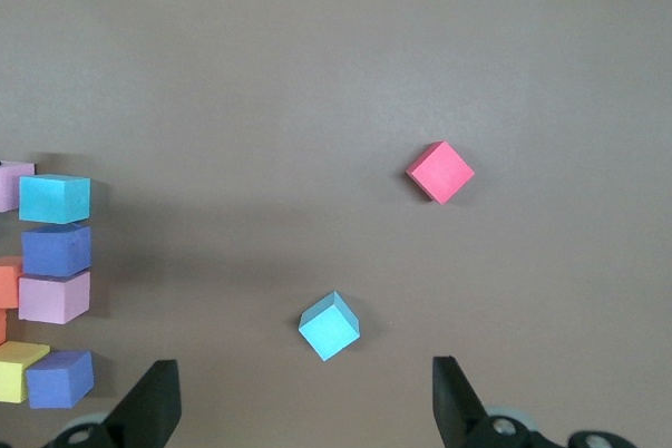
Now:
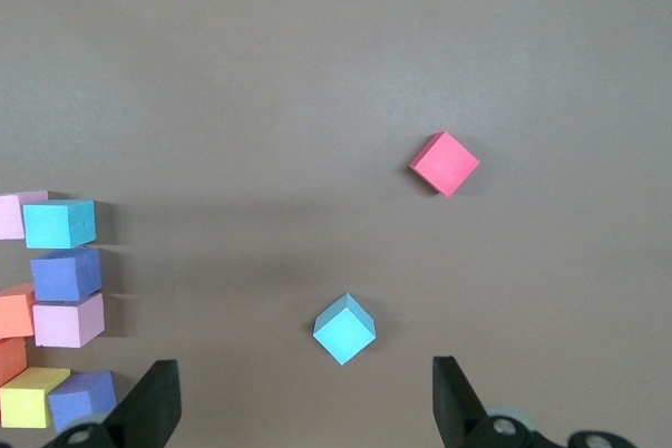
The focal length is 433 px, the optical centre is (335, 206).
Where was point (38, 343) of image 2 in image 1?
[21, 317]
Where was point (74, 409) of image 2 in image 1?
[51, 386]
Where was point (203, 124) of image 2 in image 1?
[207, 112]
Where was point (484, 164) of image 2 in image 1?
[478, 176]
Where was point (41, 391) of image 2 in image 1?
[19, 366]
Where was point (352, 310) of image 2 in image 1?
[339, 308]
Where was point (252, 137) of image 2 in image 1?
[255, 130]
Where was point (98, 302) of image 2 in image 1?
[85, 280]
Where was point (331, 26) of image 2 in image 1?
[342, 29]
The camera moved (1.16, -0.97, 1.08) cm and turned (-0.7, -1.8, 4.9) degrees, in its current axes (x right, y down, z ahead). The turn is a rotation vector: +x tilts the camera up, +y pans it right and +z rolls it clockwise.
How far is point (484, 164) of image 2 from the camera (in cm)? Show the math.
In image 1: (478, 176)
Lens distortion: small
Without the rotation = (478, 176) rotated by (0.7, 1.8, -4.9) degrees = (490, 157)
Shift in y = 157 - 164 = -7 px, too small to triangulate
Estimated depth ~ 59.5 cm
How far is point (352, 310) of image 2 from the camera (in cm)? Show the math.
In image 1: (339, 308)
Lens distortion: small
Without the rotation = (339, 308) rotated by (0.7, 1.8, -4.9) degrees = (361, 301)
Shift in x = 361 - 352 = 9 px, too small to triangulate
Estimated depth ~ 58.8 cm
